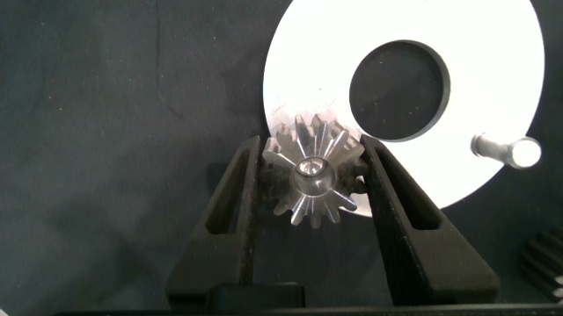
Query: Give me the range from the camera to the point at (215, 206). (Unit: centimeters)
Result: 8.4 cm
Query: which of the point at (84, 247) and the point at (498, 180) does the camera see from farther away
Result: the point at (84, 247)
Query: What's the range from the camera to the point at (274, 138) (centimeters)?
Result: 11.3 cm
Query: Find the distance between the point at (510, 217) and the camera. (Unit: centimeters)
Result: 16.4 cm
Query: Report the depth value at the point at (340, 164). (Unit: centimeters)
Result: 10.6 cm
